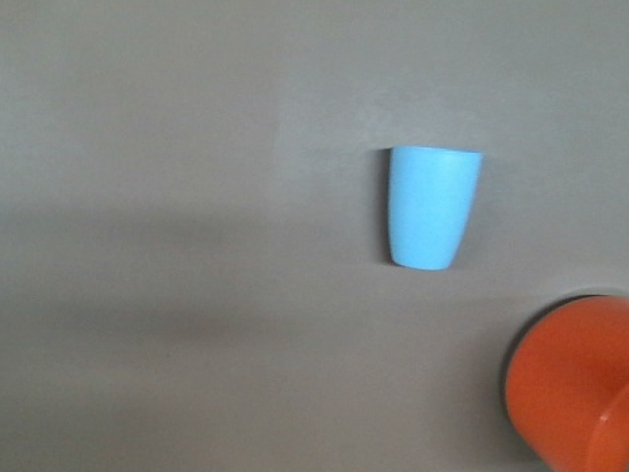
Moving the cup the least distance sideways to touch a side border, which border, right or left, would it touch? Right
If you read the photo like a line of Hebrew text, does the cup come before or after the middle? Before
